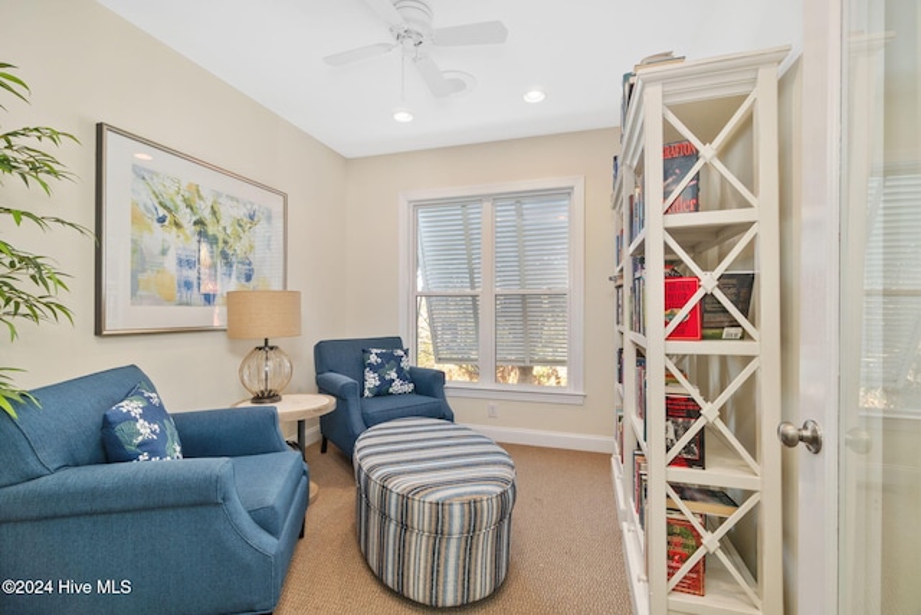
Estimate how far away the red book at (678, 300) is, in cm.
127.0
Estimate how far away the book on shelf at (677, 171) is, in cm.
134.4
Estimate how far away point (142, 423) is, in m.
1.438
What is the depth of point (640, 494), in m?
1.706
